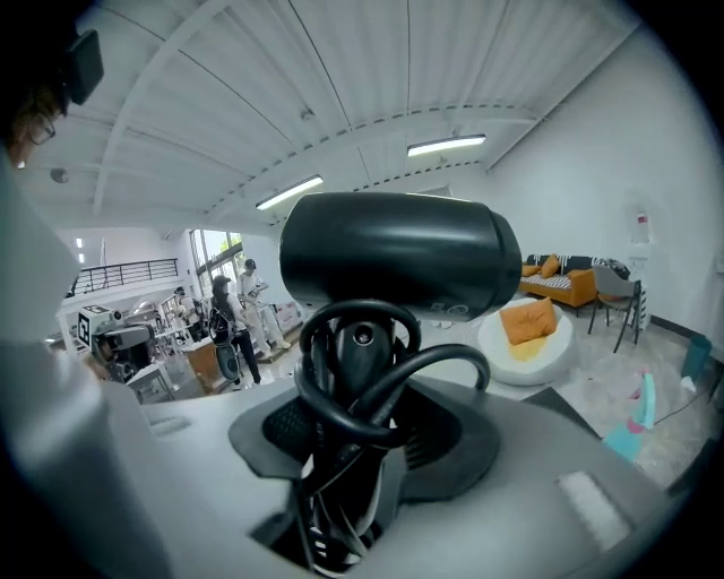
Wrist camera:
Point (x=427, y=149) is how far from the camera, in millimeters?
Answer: About 1868 mm
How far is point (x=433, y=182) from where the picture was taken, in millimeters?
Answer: About 3399 mm
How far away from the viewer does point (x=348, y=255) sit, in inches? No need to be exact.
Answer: About 3 in
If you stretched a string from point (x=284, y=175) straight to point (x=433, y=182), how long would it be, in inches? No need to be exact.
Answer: About 124 in
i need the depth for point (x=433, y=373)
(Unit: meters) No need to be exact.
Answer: About 1.54 m
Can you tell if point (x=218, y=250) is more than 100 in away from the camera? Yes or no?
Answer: Yes
